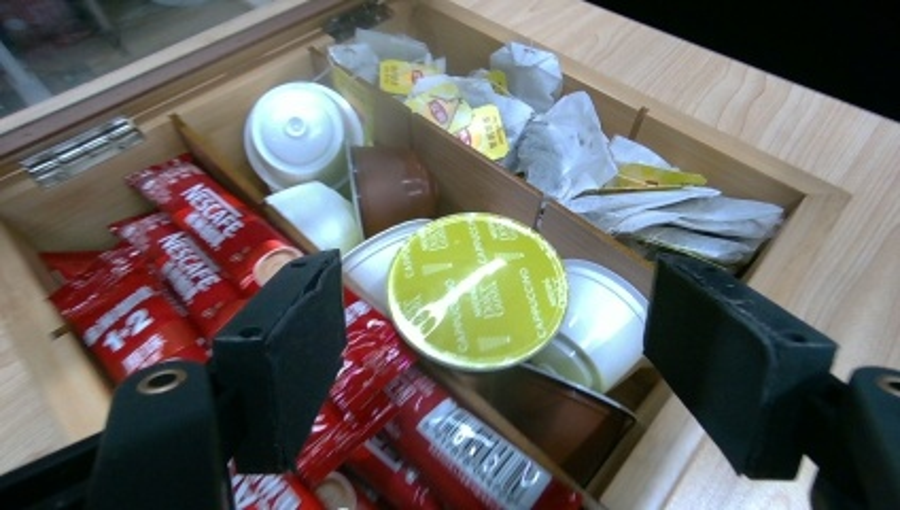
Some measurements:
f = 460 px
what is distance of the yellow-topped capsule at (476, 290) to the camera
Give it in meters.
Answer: About 0.129m from the camera.
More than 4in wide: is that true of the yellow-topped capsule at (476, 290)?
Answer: no
